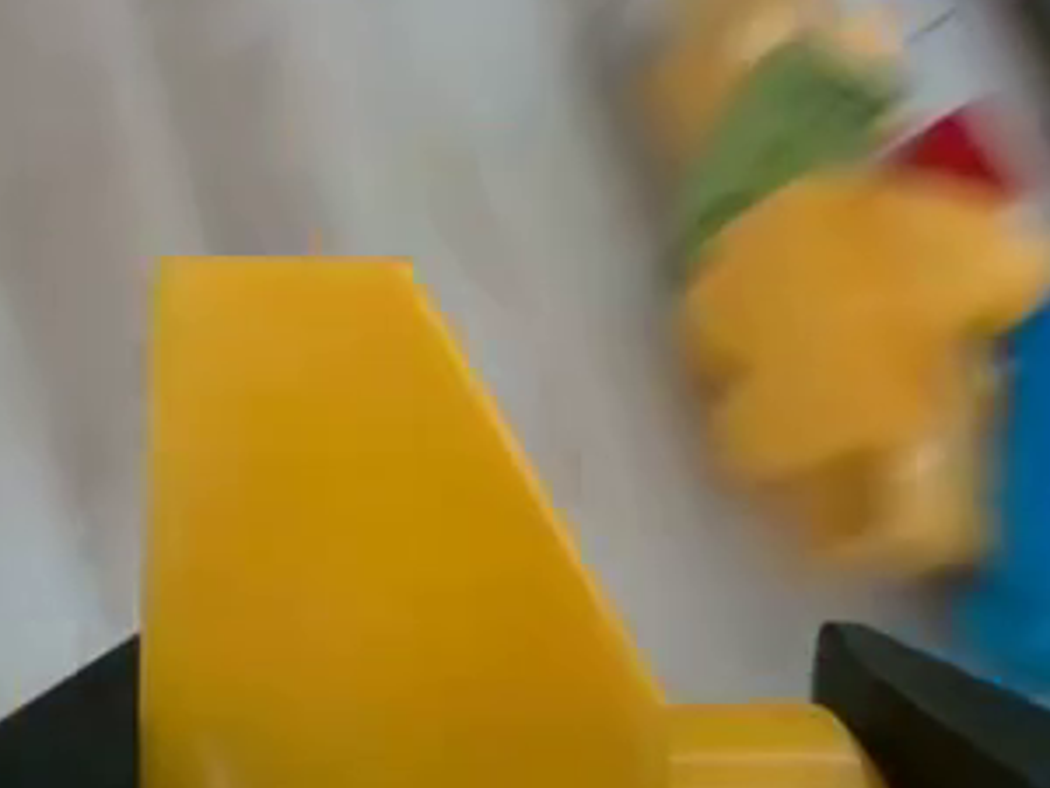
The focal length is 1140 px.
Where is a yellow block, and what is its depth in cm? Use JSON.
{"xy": [344, 709], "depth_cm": 7.8}
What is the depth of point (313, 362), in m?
0.089
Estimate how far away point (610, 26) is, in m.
0.341
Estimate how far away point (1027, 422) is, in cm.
29.9
